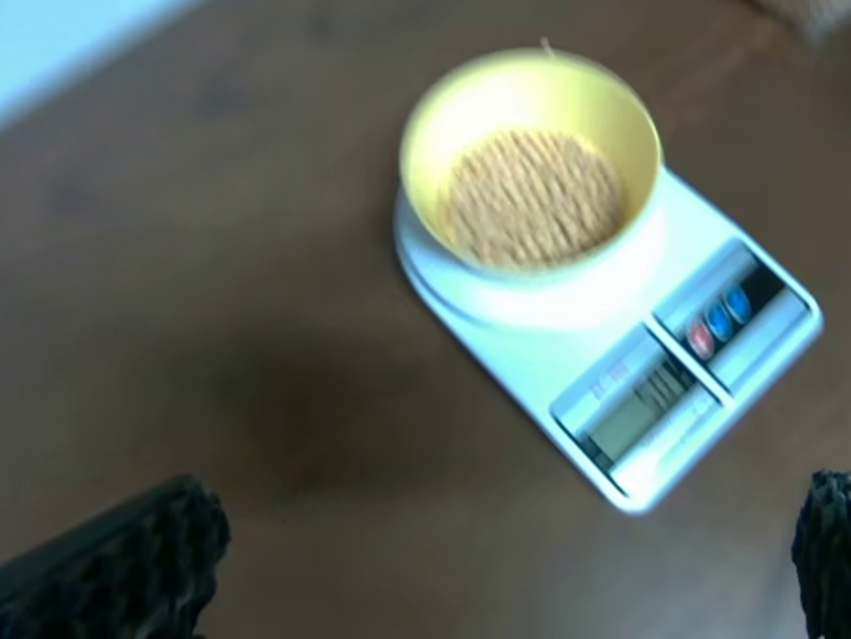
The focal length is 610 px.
What's the offset between my fingertips and the pale-yellow bowl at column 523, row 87, per axis of my own frame, in cm?
=> Travel 0.5 centimetres right, 3.4 centimetres up and 25.9 centimetres forward.
What is the separation between the fingertips and the white scale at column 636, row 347, in cm?
=> That's about 21.9 centimetres.
